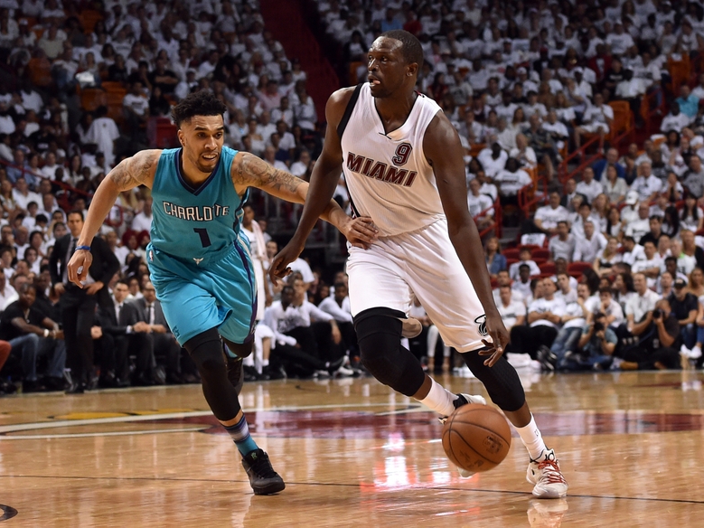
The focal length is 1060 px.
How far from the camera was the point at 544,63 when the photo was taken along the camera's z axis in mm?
21614

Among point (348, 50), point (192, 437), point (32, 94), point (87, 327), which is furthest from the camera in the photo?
point (348, 50)

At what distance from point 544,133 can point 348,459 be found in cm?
1455

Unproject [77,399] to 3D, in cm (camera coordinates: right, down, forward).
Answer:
(-290, 143, 1117)

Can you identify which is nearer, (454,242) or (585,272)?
(454,242)

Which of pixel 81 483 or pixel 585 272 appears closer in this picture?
pixel 81 483

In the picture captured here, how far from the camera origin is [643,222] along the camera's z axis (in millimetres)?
16897

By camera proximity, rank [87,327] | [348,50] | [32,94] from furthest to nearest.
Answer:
[348,50]
[32,94]
[87,327]

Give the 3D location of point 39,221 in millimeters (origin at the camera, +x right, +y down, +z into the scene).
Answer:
(-4460, -599, 15065)

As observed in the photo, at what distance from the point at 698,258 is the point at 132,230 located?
8474 mm

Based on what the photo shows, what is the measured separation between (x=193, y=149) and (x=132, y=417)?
14.1 feet

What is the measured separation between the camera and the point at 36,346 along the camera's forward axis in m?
12.5

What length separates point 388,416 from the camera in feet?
28.5

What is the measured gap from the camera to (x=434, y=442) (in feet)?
22.2

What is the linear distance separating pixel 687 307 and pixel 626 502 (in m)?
10.8

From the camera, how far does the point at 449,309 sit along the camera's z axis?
5047mm

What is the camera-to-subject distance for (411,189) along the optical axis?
5.15 metres

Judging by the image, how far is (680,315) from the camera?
14.7 m

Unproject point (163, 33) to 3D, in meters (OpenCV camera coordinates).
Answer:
(-3.71, -4.51, 20.73)

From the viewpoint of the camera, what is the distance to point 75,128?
18.3m

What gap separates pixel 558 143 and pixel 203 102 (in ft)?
50.5

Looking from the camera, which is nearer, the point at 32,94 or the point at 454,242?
the point at 454,242

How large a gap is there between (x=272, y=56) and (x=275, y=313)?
849 centimetres
